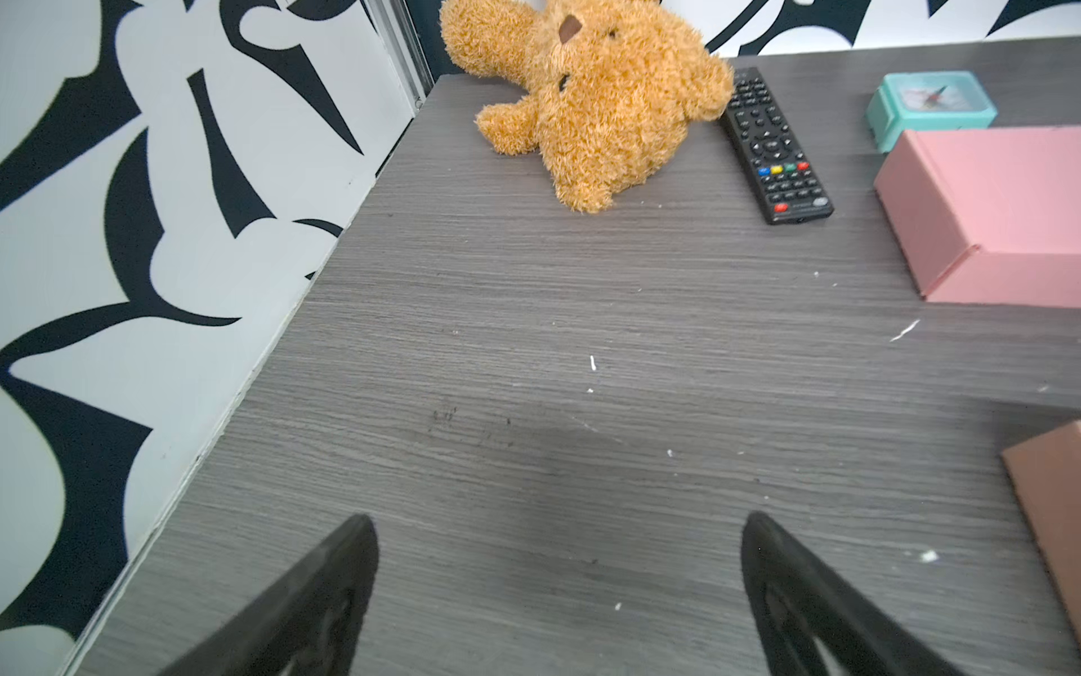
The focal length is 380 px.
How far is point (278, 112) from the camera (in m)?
0.359
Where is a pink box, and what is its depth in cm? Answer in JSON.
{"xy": [977, 191], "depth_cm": 21.9}
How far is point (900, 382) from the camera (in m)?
0.211
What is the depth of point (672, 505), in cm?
19.5
